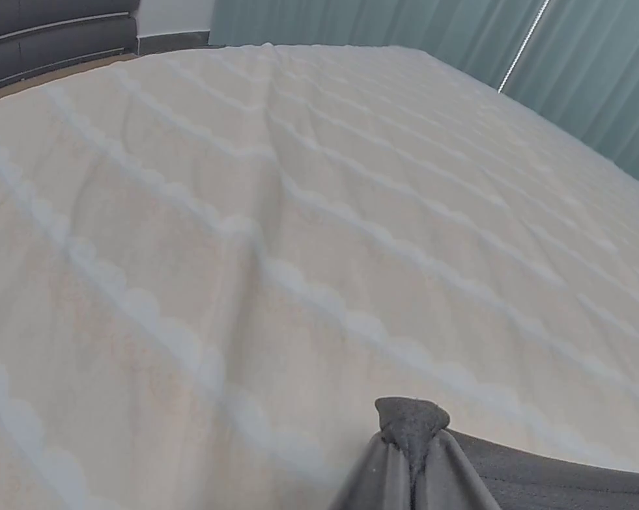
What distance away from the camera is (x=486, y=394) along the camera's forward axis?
16.7 centimetres

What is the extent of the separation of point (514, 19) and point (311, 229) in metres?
1.430

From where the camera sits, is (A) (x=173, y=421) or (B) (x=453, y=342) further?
(B) (x=453, y=342)

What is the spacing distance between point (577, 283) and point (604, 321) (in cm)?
4.6

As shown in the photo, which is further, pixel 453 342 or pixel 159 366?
pixel 453 342

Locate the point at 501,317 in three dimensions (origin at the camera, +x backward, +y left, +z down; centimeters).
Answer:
(-21.1, -12.5, 4.5)

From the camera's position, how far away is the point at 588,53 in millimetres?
920

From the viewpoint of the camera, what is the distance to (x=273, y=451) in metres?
0.134

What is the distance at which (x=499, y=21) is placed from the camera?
1.068m

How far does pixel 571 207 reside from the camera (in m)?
0.393

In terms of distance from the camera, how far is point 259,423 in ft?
0.464

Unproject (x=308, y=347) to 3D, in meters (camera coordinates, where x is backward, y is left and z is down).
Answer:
(-0.173, 0.007, 0.047)

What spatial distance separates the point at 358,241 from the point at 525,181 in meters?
0.315

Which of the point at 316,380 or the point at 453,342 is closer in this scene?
the point at 316,380

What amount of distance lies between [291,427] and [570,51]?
1.538m

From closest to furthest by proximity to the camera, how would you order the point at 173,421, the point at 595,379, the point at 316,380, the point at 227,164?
the point at 173,421, the point at 316,380, the point at 595,379, the point at 227,164

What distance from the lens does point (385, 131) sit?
39.8 cm

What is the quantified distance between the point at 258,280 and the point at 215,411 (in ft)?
0.254

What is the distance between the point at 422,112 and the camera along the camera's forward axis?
496 mm

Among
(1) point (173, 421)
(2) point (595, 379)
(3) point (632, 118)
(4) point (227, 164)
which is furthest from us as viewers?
(3) point (632, 118)

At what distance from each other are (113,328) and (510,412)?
0.213 meters

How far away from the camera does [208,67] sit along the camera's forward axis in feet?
1.371

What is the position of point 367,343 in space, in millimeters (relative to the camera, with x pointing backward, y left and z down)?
(-181, -25, 48)
